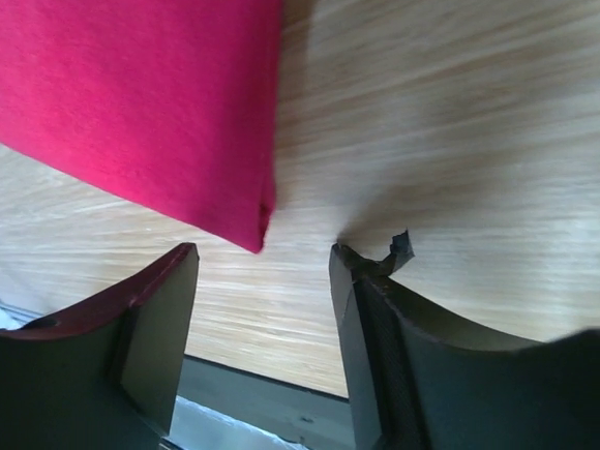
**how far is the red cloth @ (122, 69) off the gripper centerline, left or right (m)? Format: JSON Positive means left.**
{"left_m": 0.044}

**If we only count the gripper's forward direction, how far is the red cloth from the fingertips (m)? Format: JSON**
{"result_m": 0.031}

